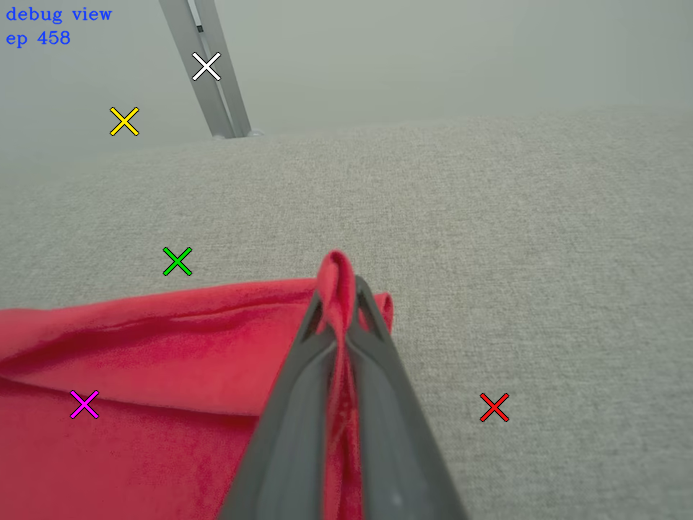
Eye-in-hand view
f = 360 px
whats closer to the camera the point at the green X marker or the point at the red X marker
I'd say the point at the red X marker.

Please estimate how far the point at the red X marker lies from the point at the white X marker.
They're about 0.632 m apart.

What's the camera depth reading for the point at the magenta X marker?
It's 0.143 m away.

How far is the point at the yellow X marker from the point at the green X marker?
They're about 0.580 m apart.

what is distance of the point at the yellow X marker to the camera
About 0.626 m.

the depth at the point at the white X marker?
Somewhere near 0.562 m.

